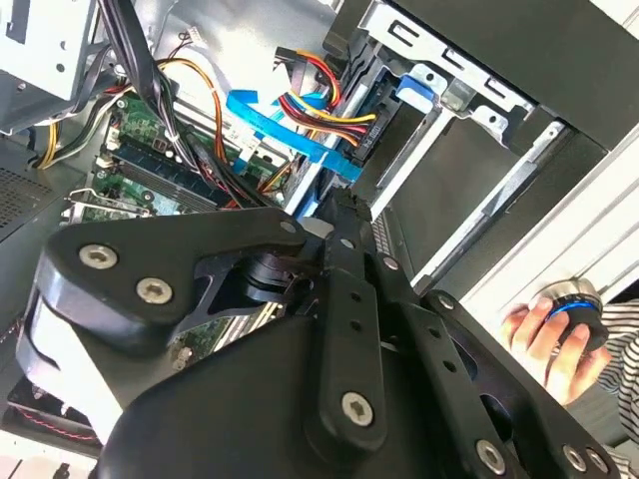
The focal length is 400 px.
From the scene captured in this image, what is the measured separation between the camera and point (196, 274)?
3.37 inches

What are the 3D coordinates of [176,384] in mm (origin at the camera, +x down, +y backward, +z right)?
(23, -60, -22)

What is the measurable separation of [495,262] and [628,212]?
0.913ft

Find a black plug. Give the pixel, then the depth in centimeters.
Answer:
(364, 135), 18.5 centimeters

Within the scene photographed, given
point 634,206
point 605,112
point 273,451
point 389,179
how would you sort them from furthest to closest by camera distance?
point 634,206
point 389,179
point 605,112
point 273,451

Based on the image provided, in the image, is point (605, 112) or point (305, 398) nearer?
point (305, 398)

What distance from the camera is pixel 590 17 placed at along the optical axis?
0.144 metres

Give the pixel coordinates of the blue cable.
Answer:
(284, 134)

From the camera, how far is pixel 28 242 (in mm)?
310

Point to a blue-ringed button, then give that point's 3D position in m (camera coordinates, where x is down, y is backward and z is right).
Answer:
[570,299], at (0.065, -0.411, 0.265)

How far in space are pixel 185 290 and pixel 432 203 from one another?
24.3 centimetres

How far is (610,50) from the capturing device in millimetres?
149

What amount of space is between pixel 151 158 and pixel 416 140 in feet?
0.774

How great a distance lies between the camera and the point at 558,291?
420 mm

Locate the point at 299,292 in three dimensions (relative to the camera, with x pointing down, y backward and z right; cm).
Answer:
(1.5, -10.8, -0.5)

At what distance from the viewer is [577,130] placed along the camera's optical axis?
0.547 ft

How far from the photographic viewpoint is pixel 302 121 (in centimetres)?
19.1

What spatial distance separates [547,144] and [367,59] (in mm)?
104

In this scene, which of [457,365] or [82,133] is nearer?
[457,365]

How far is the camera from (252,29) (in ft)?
0.999
